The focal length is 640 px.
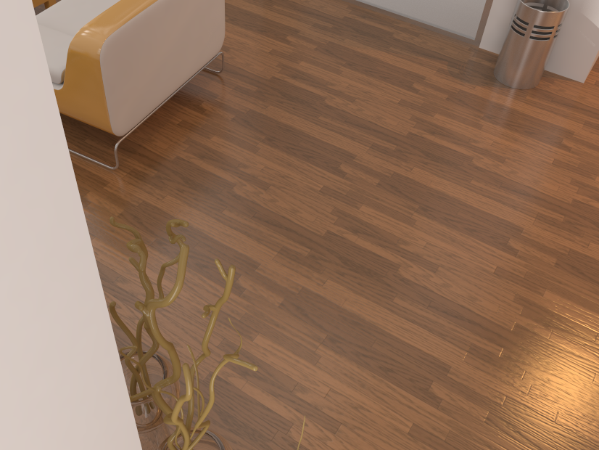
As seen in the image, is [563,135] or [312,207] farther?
[563,135]

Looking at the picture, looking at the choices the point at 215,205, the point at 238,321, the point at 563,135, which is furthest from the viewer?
the point at 563,135

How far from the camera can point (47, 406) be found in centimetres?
73

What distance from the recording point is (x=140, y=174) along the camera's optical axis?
9.28 feet

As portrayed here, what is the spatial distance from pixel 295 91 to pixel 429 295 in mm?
1387

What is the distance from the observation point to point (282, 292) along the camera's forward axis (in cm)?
244

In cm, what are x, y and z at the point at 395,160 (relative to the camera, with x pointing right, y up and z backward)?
(45, 30, -301)

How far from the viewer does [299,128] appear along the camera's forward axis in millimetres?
3123

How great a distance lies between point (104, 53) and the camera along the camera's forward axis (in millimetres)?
2400

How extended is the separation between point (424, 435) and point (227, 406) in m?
0.64

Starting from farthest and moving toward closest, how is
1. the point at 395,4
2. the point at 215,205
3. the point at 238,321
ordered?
1. the point at 395,4
2. the point at 215,205
3. the point at 238,321

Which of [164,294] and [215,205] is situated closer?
[164,294]

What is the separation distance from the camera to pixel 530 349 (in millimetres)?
2348

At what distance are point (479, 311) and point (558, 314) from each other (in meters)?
0.29

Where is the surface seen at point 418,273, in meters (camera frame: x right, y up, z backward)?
(0.47, -0.19, -2.55)

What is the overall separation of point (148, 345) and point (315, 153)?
1.23m

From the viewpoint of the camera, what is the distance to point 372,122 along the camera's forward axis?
3.20 metres

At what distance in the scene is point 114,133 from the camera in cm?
267

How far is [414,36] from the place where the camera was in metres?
3.78

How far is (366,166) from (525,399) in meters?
1.23

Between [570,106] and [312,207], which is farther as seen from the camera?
[570,106]

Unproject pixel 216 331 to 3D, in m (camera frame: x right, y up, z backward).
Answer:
(-0.30, -0.38, -2.30)

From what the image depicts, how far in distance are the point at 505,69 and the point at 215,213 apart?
1.80 metres
